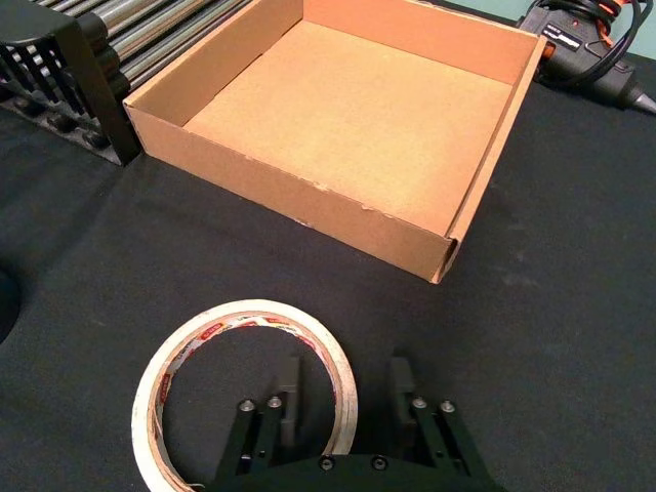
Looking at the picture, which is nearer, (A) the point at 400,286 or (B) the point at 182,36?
(A) the point at 400,286

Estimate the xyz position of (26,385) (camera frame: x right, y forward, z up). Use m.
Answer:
(-0.135, 0.178, -0.059)

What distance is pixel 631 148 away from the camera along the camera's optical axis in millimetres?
271

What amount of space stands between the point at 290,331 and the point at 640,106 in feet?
0.970

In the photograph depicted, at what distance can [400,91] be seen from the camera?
0.974 feet

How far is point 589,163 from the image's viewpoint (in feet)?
0.860

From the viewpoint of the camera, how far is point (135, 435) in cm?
16.1

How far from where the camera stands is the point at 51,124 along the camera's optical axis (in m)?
0.256

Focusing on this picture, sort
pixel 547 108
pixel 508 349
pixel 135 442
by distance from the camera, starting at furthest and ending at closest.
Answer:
pixel 547 108, pixel 508 349, pixel 135 442

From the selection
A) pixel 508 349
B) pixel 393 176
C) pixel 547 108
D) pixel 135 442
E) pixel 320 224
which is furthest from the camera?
pixel 547 108

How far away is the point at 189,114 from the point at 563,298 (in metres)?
0.254

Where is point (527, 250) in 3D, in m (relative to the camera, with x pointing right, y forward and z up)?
(0.109, 0.223, 0.001)

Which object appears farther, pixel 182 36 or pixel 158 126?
pixel 182 36

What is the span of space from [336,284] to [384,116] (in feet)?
0.452

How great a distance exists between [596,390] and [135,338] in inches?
8.45

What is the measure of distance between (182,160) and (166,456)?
160 mm

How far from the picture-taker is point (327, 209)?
0.677 feet

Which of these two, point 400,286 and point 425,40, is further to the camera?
point 425,40

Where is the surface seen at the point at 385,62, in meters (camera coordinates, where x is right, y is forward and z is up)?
(0.044, 0.318, 0.151)

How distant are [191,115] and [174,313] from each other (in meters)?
0.146

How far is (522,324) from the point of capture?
199 millimetres

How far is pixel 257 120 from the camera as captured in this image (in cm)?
27.6

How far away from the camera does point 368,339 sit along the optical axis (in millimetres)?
193
